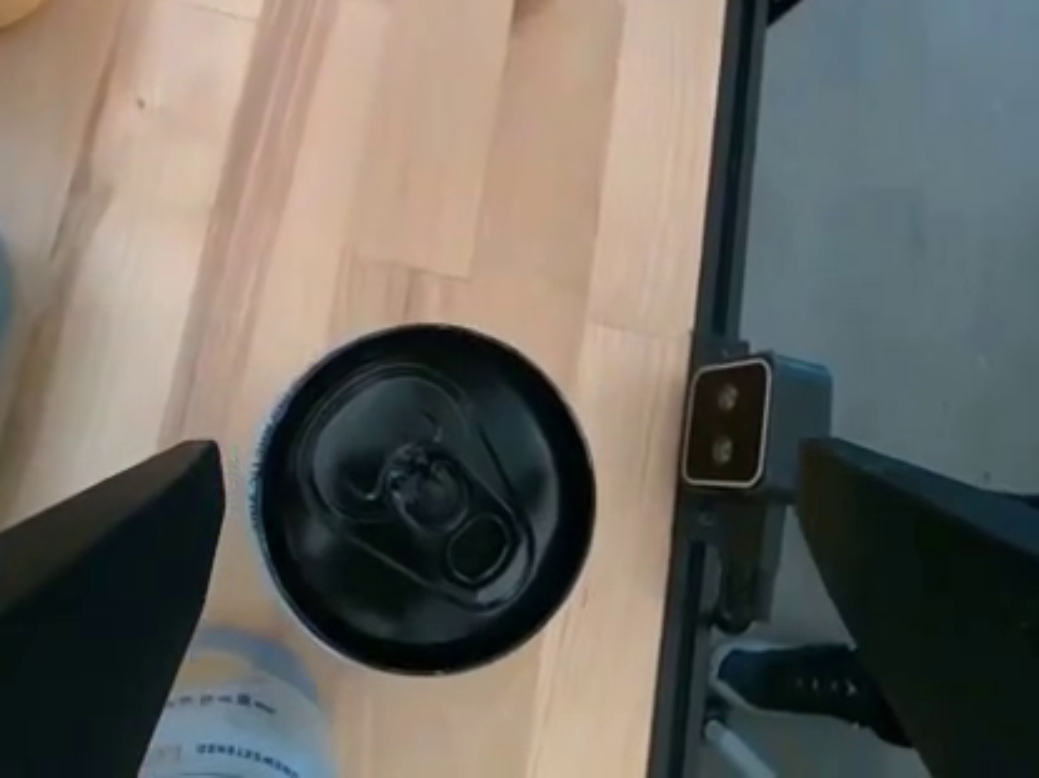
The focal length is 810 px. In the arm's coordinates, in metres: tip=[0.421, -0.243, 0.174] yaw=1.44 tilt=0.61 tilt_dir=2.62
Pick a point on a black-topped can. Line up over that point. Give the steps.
Black-topped can: at (424, 469)
Where the gripper would land: (474, 482)
Offset right in the picture ≈ -0.008 m
Offset up in the picture ≈ 0.002 m
Picture right, in the arm's axes = (cos(yaw), sin(yaw)) = (cos(1.44), sin(1.44)) = (0.130, 0.991)
Picture up, in the arm's axes = (-sin(yaw), cos(yaw)) = (-0.991, 0.130)
Move = offset right · picture right + offset up · picture up = -0.008 · (0.130, 0.991) + 0.002 · (-0.991, 0.130) = (-0.003, -0.008) m
Target = tip + move = (0.421, -0.243) + (-0.003, -0.008) = (0.418, -0.251) m
Length of the move = √((-0.003)² + (-0.008)²) = 0.009 m
Lined up to begin with (within 0.02 m)? 0.009 < 0.02, so yes
